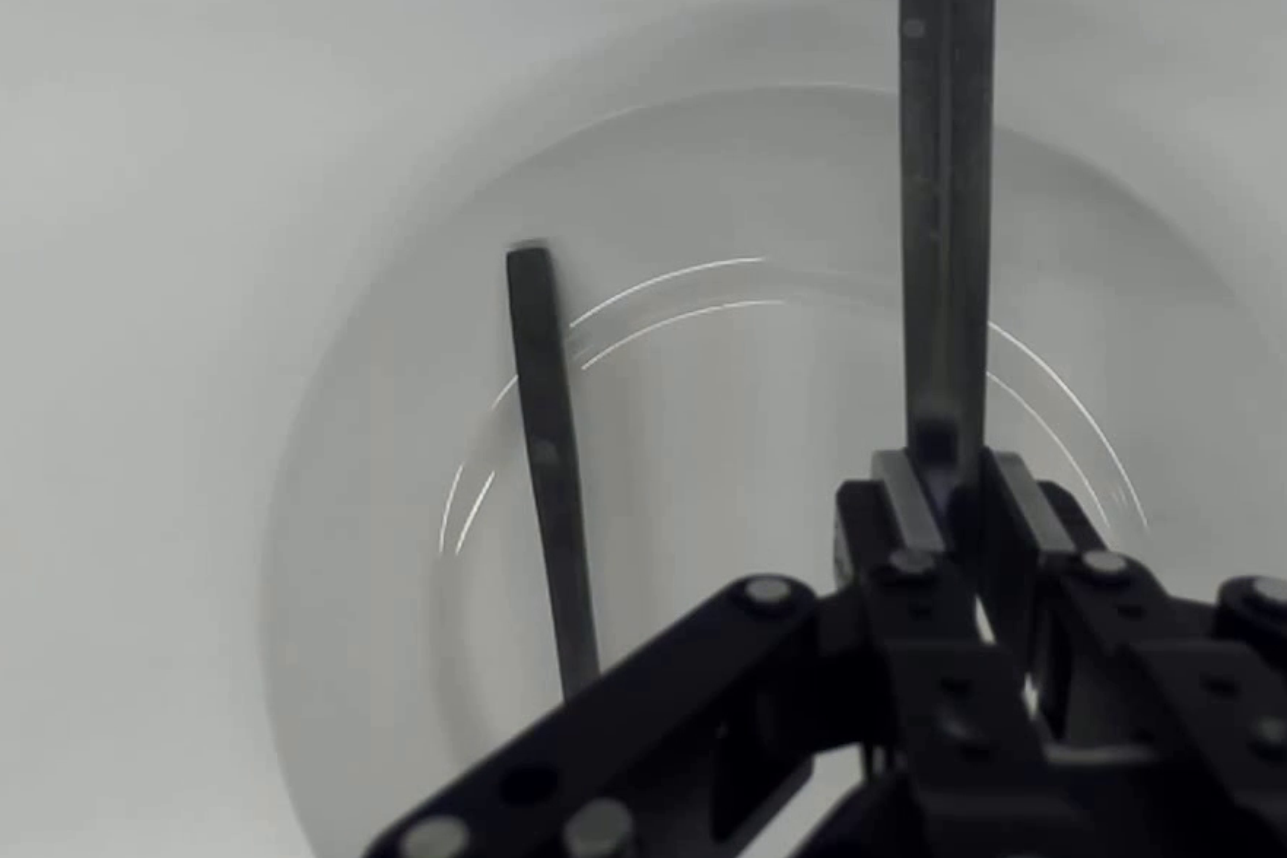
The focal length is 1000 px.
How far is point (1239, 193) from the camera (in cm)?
22.7
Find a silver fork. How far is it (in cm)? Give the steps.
Pixel: (947, 196)
Edge pixels: (901, 218), (990, 218)
Apparent span = 990 - 901 = 89 px
True span ≈ 1.5 cm
Depth = focal length · true span / apparent span = 1000 · 1.5 / 89 = 16.9 cm
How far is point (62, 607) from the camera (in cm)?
29.2
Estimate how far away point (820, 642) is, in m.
0.12
